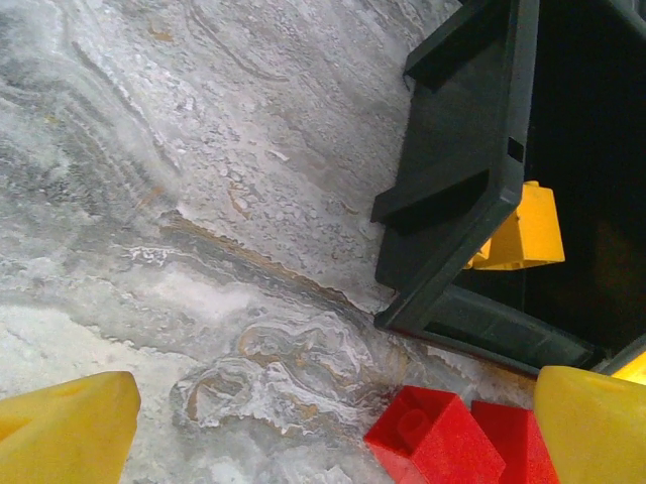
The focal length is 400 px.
The black bin at (454, 171) — depth?
0.139 metres.
how far away is the spot at (560, 139) from the camera in this shot
0.244 metres.
please estimate depth for the spot at (354, 210)
0.187 metres.
the depth at the spot at (415, 284)?
0.137 metres.
distance camera the spot at (290, 71)
0.186 metres.
What is the depth value of the spot at (163, 253)?
0.143 metres.
